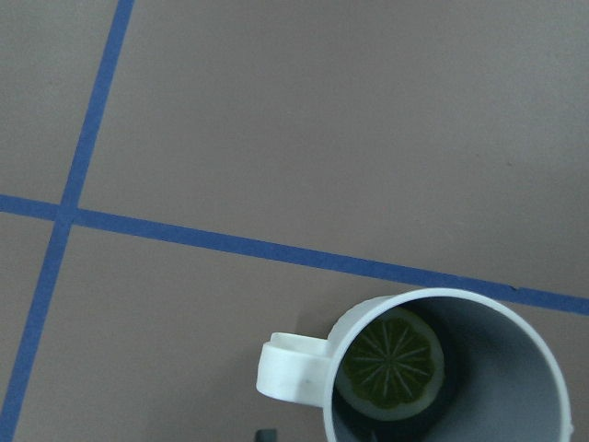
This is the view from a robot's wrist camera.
The estimated depth of the point at 2,50 from the camera is eleven inches.
Relative to the camera, the point at 238,206 sits at a depth of ten inches.
The depth at the point at 133,317 is ten inches.
The distance from the camera to the point at 539,152 is eleven inches.
The point at 221,266 is at a depth of ten inches.
Measured from the camera, the point at 150,401 is nine inches away.
The point at 227,167 is at a depth of ten inches.
